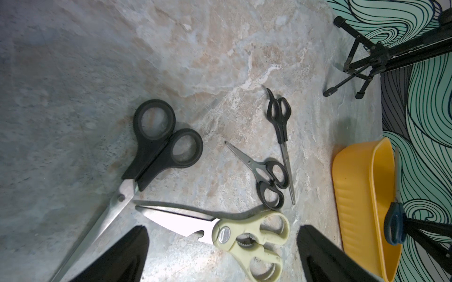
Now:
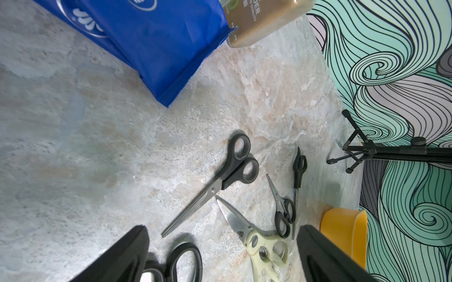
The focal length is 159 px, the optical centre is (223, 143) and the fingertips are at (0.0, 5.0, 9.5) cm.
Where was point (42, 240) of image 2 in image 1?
out of view
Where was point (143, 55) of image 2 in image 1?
out of view
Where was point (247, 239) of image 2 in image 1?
[213, 236]
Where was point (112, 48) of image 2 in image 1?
out of view
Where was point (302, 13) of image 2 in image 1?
out of view
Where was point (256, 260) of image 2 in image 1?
[237, 253]
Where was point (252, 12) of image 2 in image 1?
out of view
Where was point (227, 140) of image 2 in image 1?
[128, 119]
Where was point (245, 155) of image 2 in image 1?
[169, 130]
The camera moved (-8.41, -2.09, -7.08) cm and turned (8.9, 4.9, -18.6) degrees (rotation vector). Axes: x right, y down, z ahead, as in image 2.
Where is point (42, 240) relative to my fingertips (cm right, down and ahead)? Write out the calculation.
In image 1: out of view, so can't triangulate
Estimated depth ≈ 9.9 cm
Right of the camera ≈ -11.4 cm
Down from the camera ≈ 5.7 cm
From the fingertips = (right, down, depth) − fingertips = (-11.4, 5.7, 9.9) − (0.0, 5.0, 9.5) = (-11.4, 0.7, 0.4) cm
Between the fingers? no
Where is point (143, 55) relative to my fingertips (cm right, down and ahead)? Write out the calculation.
In image 1: out of view, so can't triangulate
Estimated depth ≈ 11.2 cm
Right of the camera ≈ -5.6 cm
Down from the camera ≈ -5.8 cm
From the fingertips = (right, down, depth) − fingertips = (-5.6, -5.8, 11.2) − (0.0, 5.0, 9.5) = (-5.6, -10.8, 1.7) cm
Between the fingers? no
